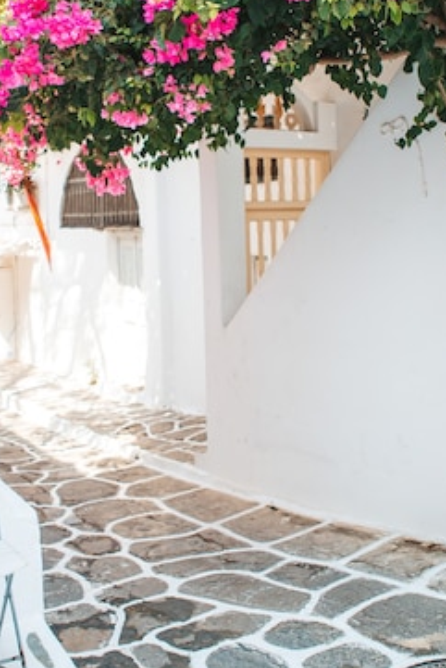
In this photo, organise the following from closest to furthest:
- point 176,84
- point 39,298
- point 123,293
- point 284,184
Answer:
point 176,84 → point 284,184 → point 123,293 → point 39,298

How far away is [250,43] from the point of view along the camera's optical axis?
568cm

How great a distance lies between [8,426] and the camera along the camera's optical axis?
1364 centimetres

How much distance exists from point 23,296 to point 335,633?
1497 centimetres

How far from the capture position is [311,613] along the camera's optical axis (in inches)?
250

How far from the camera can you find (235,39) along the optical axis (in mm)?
5524

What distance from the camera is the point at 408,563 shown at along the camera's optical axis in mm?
7152

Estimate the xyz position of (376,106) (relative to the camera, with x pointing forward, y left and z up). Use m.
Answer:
(7.62, -1.35, 2.00)

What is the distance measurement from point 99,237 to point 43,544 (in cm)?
896

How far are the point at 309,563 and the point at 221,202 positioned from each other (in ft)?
13.7

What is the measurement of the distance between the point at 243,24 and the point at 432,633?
13.5ft

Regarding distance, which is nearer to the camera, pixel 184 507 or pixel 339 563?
pixel 339 563

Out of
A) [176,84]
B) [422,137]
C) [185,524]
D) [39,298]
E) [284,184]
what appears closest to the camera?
[176,84]

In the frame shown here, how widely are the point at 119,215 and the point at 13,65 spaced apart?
9242mm

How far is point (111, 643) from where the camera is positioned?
605cm

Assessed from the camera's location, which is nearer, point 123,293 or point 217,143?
point 217,143

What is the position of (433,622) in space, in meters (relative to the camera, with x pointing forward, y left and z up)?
(6.07, -1.41, -1.91)

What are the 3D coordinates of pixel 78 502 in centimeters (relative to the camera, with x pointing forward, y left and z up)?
(950, 151, -175)

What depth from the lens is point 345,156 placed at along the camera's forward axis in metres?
7.94

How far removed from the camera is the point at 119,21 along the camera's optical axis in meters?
5.81

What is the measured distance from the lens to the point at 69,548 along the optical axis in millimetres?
8028

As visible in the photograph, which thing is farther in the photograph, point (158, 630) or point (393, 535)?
point (393, 535)

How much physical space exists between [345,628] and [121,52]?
417 centimetres
